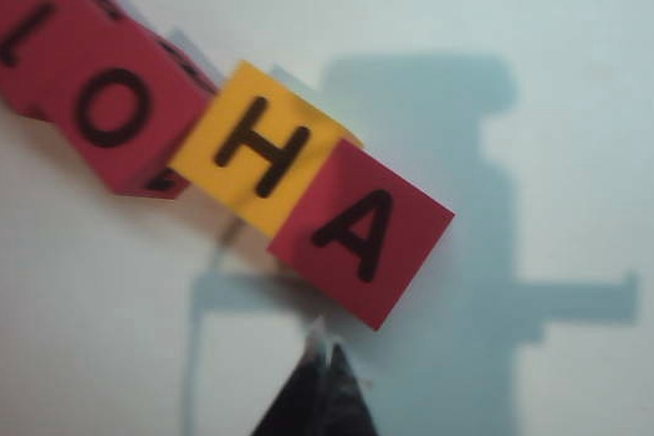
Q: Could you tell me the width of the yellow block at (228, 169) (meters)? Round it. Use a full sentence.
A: The physical width of the yellow block at (228, 169) comes out to 0.05 meters.
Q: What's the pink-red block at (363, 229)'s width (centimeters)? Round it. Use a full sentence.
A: The span of the pink-red block at (363, 229) from edge to edge is 5 centimeters.
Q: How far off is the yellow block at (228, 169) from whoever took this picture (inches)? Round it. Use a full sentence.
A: The camera sees the yellow block at (228, 169) at a depth of 8 inches.
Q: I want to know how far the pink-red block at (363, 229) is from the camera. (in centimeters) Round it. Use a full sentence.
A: The z-distance from the camera to the pink-red block at (363, 229) is 21 centimeters.
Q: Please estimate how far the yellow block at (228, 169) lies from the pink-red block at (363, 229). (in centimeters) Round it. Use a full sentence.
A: The segment joining the yellow block at (228, 169) and the pink-red block at (363, 229) has a length of 6 centimeters.
